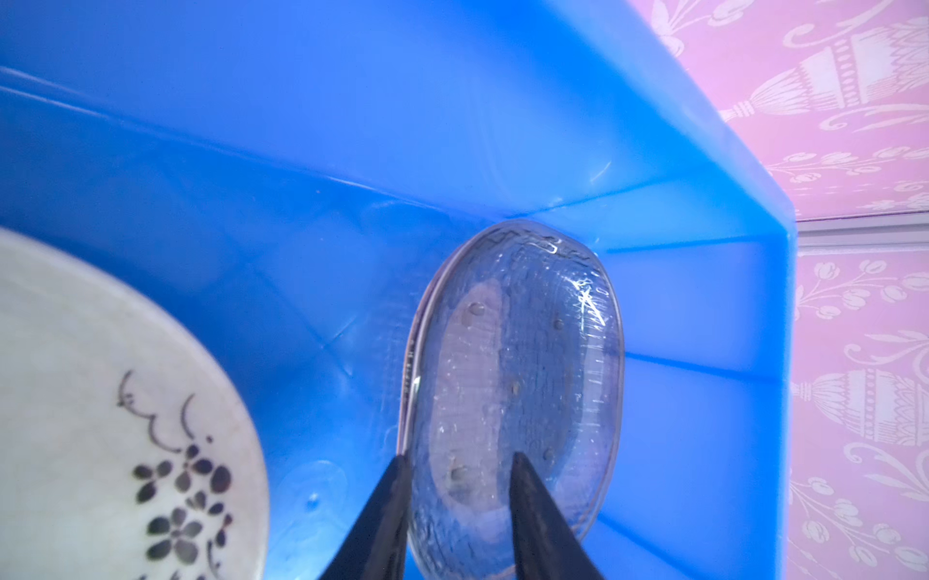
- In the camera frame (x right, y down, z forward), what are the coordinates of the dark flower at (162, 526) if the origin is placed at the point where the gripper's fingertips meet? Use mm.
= (-75, 7, -11)
